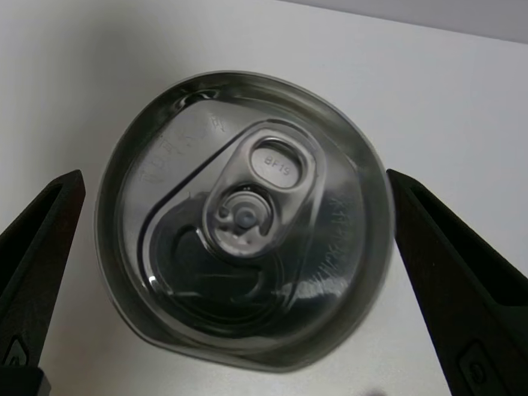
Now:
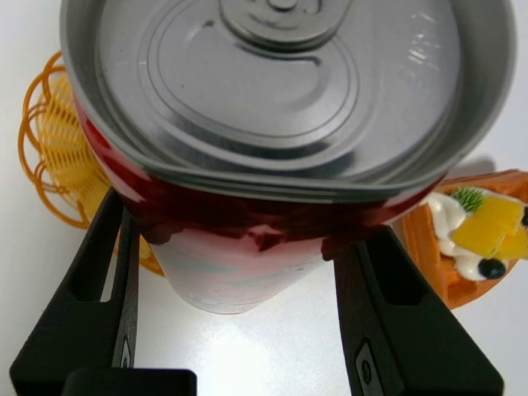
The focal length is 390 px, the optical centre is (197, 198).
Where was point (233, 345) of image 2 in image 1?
out of view
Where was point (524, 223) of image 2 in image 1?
out of view
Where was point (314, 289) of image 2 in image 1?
out of view
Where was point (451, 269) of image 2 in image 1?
out of view
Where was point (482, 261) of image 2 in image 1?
out of view
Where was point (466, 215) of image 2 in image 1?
out of view
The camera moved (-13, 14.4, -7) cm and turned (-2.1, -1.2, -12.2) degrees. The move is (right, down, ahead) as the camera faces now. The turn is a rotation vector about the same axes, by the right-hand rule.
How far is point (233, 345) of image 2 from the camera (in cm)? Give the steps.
Match in image 1: out of view, so can't triangulate
Depth: about 27.0 cm
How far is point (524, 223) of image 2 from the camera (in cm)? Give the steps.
Match in image 1: out of view, so can't triangulate
Depth: about 22.8 cm
